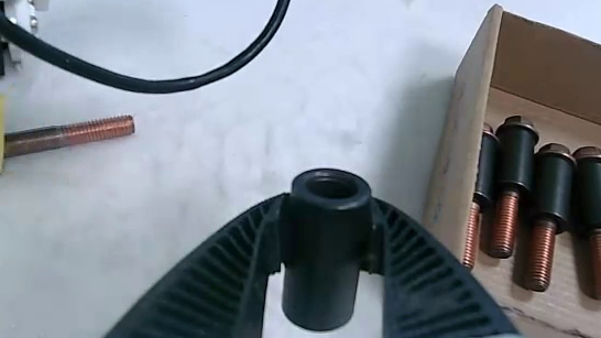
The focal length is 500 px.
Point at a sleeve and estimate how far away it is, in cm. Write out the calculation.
Pixel: (326, 251)
Opposite edges: (318, 330), (334, 169)
Apparent span = sqrt((334 - 318)^2 + (330 - 169)^2) = 162 px
Actual span: about 4.2 cm
Depth = focal length * actual span / apparent span = 500 * 4.2 / 162 = 13.0 cm
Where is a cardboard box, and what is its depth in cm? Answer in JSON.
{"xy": [462, 135], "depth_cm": 20.4}
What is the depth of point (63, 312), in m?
0.171
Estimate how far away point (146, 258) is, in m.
0.189
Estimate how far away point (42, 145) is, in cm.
19.9
